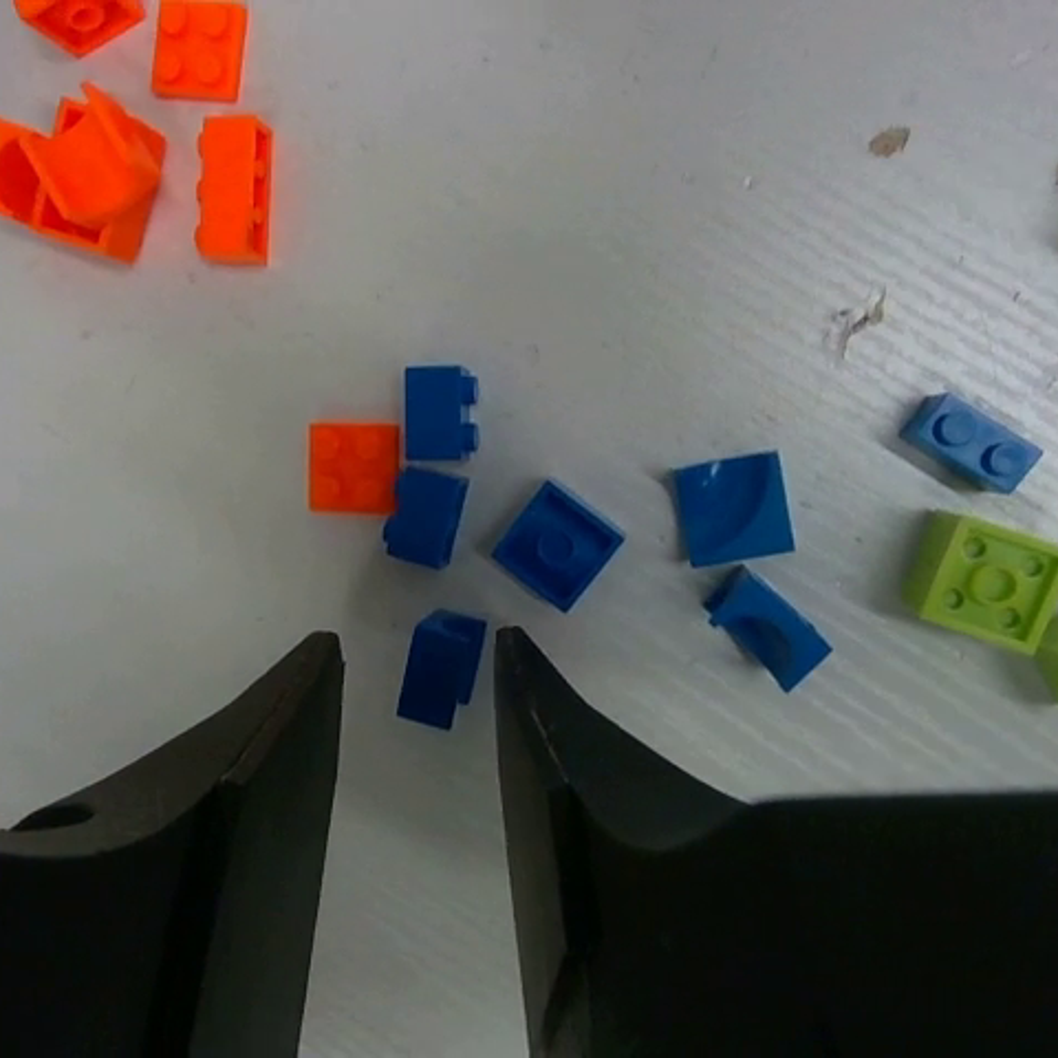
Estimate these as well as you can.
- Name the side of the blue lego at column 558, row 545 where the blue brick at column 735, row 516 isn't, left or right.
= left
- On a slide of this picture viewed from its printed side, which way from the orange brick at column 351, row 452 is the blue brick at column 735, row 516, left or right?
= right
